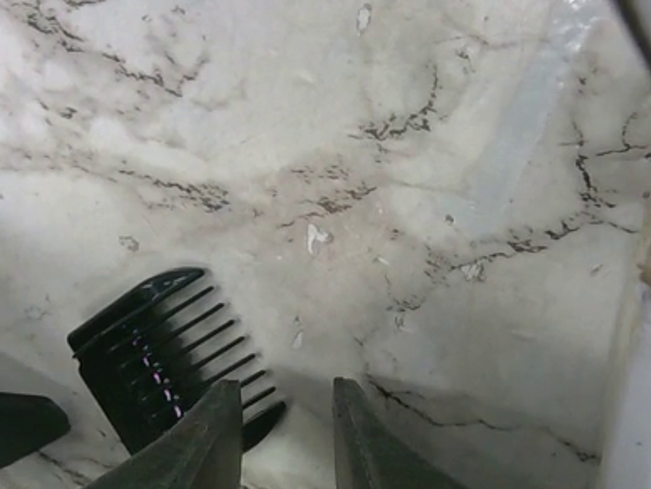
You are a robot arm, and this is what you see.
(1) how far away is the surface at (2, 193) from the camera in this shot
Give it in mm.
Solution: Approximately 182 mm
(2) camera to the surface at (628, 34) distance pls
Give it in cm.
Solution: Approximately 11.6 cm
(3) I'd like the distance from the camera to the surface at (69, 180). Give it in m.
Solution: Approximately 0.172 m
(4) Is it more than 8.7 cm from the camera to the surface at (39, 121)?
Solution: Yes
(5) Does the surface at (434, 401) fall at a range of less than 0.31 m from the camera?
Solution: Yes
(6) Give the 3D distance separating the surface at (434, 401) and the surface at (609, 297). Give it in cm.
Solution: Approximately 4.3 cm
